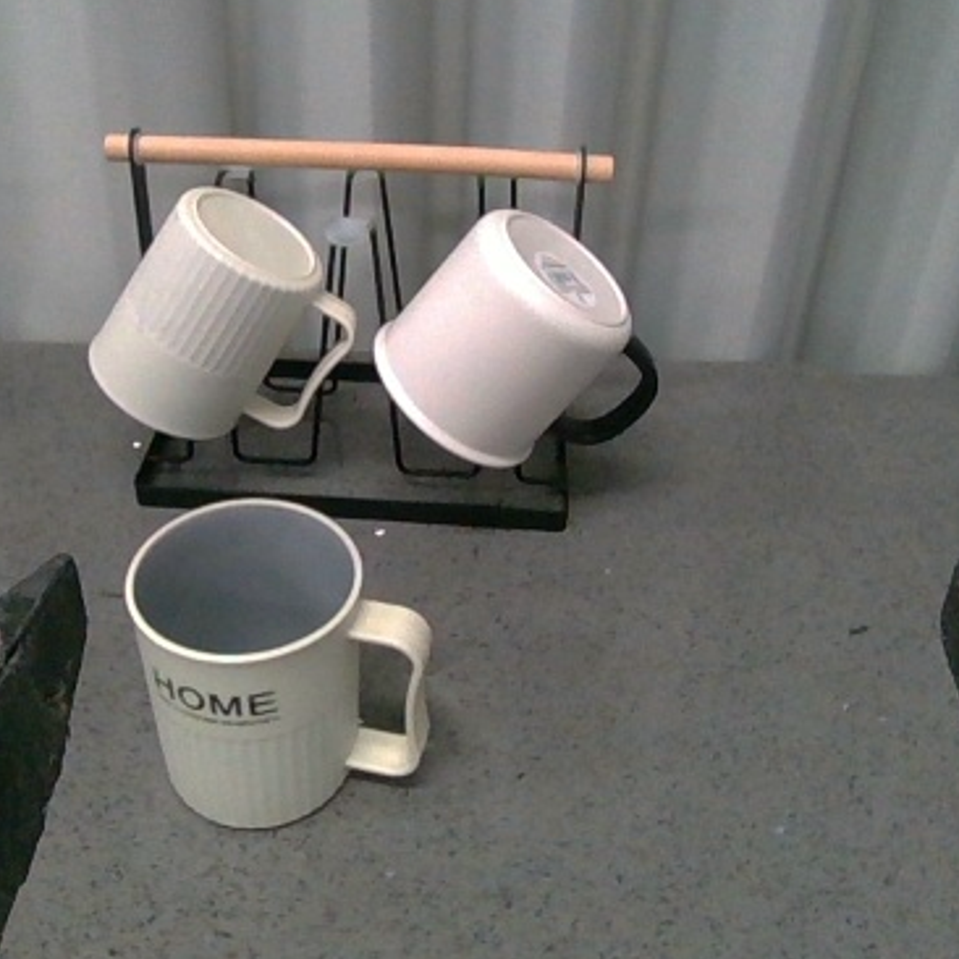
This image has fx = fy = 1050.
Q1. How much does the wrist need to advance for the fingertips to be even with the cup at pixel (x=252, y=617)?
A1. I'd say 0.245 m.

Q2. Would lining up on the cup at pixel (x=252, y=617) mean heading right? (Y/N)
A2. N.

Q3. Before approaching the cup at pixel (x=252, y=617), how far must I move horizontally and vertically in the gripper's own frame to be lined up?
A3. It's 0.074 m left and 0.246 m down.

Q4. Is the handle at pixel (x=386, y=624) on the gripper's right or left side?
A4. Left!

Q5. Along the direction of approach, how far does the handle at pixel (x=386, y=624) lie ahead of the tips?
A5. Roughly 0.192 m.

